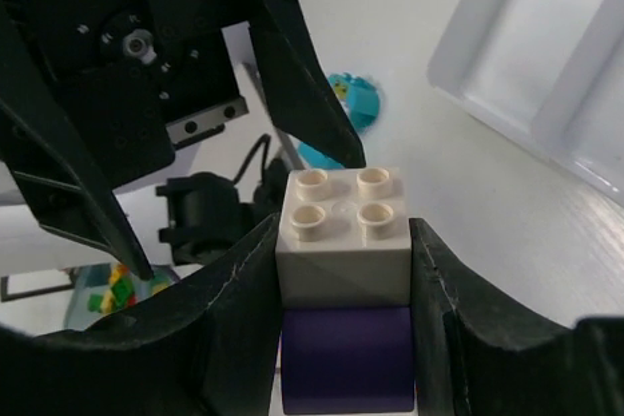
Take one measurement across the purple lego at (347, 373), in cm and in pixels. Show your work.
Physical size ≈ 2.4 cm
Opposite edges: (346, 309), (348, 412)
Size in the image = sqrt((348 - 346)^2 + (412 - 309)^2) = 103 px
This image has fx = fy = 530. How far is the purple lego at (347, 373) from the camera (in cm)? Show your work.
Distance = focal length * physical size / size in the image = 530 * 2.4 / 103 = 12.3 cm
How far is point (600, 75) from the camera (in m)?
0.340
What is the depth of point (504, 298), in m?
0.087
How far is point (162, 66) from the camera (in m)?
0.236
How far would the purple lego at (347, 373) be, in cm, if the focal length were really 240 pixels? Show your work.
Distance = focal length * physical size / size in the image = 240 * 2.4 / 103 = 5.6 cm
